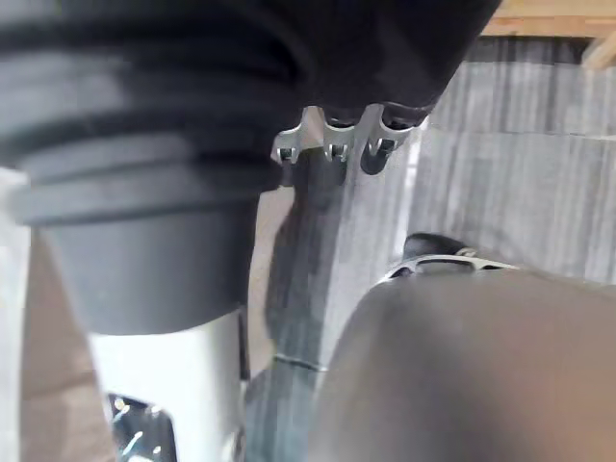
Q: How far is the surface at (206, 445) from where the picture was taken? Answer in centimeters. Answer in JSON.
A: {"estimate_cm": 6.5}
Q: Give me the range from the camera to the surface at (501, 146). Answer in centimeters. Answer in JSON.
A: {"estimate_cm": 52.4}
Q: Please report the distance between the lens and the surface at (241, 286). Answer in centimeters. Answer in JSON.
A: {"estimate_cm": 7.1}
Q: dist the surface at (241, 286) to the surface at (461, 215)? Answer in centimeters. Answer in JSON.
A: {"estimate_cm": 57.2}
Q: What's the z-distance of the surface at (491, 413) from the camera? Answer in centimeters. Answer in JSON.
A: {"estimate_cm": 6.0}
